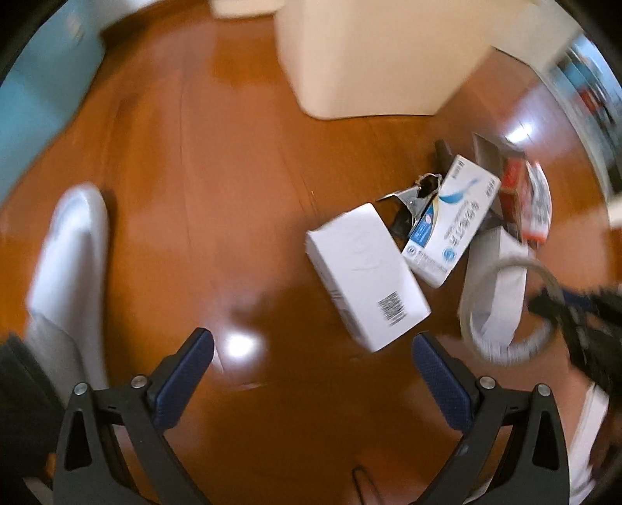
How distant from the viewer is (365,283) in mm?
179

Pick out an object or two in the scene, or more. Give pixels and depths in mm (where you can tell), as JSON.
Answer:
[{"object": "tall cream bin", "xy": [373, 54]}, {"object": "light blue cabinet", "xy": [43, 100]}, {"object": "plain white box", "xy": [366, 272], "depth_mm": 180}]

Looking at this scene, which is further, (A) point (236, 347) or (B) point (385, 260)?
(A) point (236, 347)

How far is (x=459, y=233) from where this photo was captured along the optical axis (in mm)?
198

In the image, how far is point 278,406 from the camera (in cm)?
21.2

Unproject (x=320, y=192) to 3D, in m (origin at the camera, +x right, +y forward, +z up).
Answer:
(0.013, 0.250, 0.075)

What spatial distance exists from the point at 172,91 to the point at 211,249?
0.286 m

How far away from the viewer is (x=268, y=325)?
0.739ft

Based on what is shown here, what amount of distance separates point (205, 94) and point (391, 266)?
1.111 feet

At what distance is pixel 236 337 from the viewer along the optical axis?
0.220 meters

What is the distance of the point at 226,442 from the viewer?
7.81 inches

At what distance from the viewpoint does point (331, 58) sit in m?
0.148

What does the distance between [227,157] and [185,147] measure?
6.4cm

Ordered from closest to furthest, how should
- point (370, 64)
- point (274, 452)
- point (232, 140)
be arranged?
point (370, 64) → point (274, 452) → point (232, 140)

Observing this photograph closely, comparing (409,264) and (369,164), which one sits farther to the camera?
(369,164)

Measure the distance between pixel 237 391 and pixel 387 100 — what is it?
1.176 ft

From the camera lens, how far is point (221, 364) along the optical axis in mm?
214

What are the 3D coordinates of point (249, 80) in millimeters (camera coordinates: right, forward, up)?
(-86, 271, 266)
